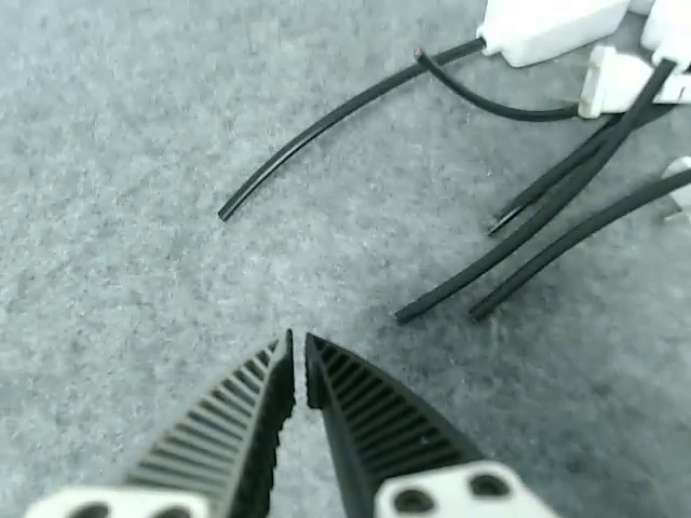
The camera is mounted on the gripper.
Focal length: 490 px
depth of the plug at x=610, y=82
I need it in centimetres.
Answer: 15.3
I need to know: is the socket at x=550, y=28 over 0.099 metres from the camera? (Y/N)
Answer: Y.
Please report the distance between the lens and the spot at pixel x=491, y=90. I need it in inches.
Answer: 6.9
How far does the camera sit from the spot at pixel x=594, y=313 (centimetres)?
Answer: 14.7
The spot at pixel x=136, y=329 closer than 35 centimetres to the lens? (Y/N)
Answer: Y.
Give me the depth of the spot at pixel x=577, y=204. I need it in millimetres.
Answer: 156
